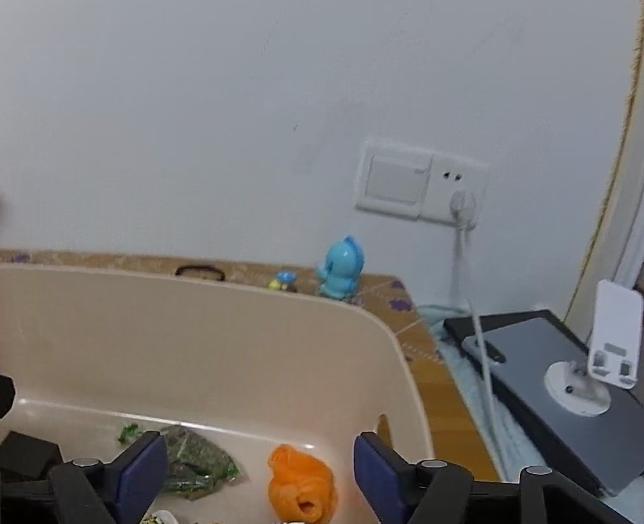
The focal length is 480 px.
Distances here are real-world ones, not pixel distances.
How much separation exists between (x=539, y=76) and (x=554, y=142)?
0.321ft

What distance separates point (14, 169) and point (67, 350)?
1.185 feet

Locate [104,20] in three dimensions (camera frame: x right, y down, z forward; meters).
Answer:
(-0.241, -0.294, 0.470)

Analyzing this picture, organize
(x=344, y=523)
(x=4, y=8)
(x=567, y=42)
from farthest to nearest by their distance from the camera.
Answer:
(x=567, y=42)
(x=4, y=8)
(x=344, y=523)

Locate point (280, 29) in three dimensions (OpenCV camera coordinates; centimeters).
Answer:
(-4.1, -27.1, 51.1)

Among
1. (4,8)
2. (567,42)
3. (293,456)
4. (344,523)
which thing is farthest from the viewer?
(567,42)

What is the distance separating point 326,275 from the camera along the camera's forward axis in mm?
568

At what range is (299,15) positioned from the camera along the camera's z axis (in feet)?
1.66

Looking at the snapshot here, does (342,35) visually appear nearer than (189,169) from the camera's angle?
Yes

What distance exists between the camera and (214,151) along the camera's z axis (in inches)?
22.11

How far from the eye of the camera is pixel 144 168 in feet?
1.82

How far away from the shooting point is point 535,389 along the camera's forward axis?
1.719ft

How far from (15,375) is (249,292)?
19.7 centimetres

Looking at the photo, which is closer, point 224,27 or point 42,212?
point 224,27

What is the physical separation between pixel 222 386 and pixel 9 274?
17.0cm

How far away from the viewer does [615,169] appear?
2.094 ft

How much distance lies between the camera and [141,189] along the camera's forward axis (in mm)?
565

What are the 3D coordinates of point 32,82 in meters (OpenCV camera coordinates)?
(-0.343, -0.235, 0.482)

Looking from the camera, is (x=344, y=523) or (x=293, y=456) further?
(x=293, y=456)

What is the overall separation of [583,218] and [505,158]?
0.586 feet

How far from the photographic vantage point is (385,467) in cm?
10.9

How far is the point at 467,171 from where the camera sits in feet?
2.00

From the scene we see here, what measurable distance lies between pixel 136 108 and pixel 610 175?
2.215 feet
